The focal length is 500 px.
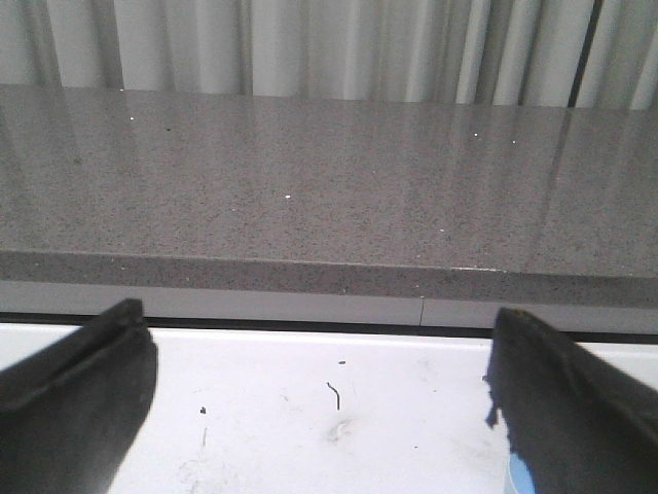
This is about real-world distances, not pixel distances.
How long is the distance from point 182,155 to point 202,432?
1.466ft

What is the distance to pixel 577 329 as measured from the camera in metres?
0.564

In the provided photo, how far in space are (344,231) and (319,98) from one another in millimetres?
585

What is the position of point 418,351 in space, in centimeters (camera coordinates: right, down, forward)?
(9.7, 13.8, 54.8)

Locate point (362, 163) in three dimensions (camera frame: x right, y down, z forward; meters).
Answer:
(0.050, -0.093, 0.769)

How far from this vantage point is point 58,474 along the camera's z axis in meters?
0.072

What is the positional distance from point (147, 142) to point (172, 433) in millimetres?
510

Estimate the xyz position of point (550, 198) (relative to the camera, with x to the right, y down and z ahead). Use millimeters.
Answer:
(295, -35, 677)

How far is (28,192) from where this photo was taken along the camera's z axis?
64.0 centimetres

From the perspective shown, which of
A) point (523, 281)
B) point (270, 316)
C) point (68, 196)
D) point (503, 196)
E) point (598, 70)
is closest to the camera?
point (523, 281)

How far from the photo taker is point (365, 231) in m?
0.585

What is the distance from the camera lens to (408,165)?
0.766 metres

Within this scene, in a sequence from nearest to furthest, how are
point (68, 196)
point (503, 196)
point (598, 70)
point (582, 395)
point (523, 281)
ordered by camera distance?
point (582, 395) → point (523, 281) → point (68, 196) → point (503, 196) → point (598, 70)

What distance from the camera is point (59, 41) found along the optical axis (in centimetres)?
103.8

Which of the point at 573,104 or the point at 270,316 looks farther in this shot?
the point at 573,104

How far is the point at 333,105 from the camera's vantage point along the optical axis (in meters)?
1.049

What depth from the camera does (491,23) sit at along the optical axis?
103.9cm

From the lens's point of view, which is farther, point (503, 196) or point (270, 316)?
point (503, 196)

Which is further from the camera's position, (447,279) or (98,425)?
(447,279)

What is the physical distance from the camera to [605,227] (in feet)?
1.988

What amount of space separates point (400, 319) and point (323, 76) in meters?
0.690

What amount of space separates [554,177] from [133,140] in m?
0.656

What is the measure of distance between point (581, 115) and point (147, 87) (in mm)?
911
